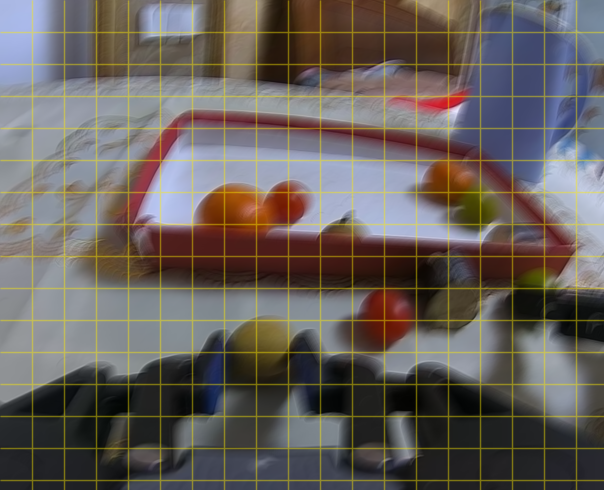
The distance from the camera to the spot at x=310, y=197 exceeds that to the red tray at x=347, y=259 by 9 centimetres.
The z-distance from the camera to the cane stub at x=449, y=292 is 20 centimetres.
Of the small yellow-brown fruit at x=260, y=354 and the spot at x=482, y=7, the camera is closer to the small yellow-brown fruit at x=260, y=354.
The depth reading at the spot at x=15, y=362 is 13 centimetres.
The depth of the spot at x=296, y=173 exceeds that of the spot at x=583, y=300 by 19 centimetres.
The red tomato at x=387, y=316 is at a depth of 18 centimetres.
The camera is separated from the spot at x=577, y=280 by 28 centimetres.
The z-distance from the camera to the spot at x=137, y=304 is 18 centimetres.
